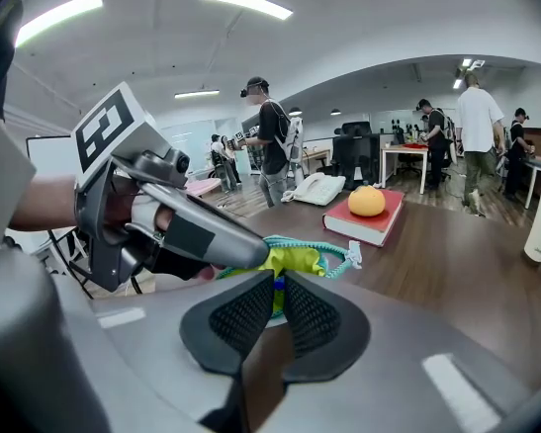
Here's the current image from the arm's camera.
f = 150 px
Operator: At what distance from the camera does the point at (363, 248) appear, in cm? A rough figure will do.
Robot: 31 centimeters.
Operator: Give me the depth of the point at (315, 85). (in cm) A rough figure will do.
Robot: 226 centimeters.
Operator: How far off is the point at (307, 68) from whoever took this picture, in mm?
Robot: 2139 millimeters.
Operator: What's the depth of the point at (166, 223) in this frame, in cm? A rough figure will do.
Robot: 9 centimeters.
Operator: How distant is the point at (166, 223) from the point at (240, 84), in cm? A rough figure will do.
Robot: 546 centimeters.
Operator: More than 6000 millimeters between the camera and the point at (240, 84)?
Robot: No.
